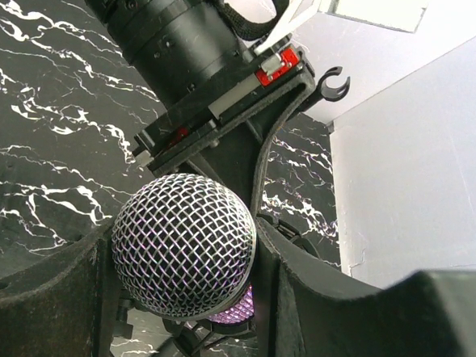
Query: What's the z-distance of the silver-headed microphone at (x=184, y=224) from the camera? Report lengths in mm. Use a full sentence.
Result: Seen from the camera, the silver-headed microphone at (x=184, y=224) lies at a depth of 106 mm.
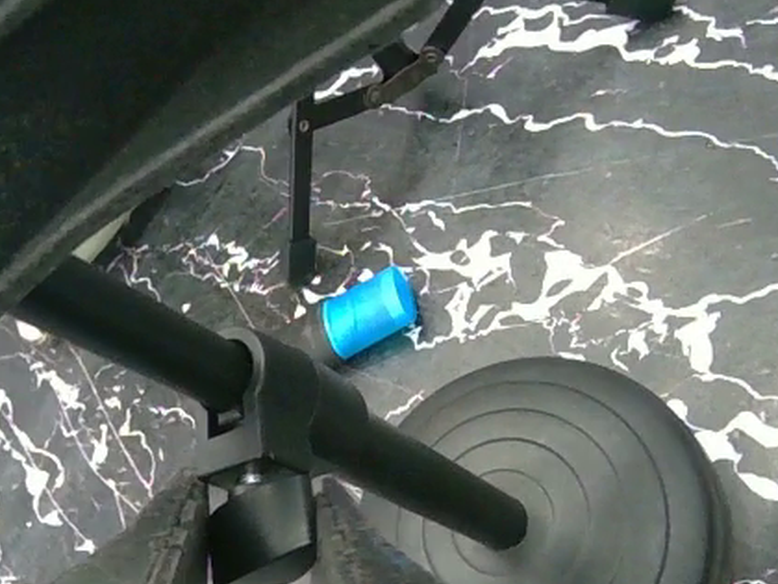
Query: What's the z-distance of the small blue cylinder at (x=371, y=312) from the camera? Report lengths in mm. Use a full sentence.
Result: Seen from the camera, the small blue cylinder at (x=371, y=312) lies at a depth of 300 mm.
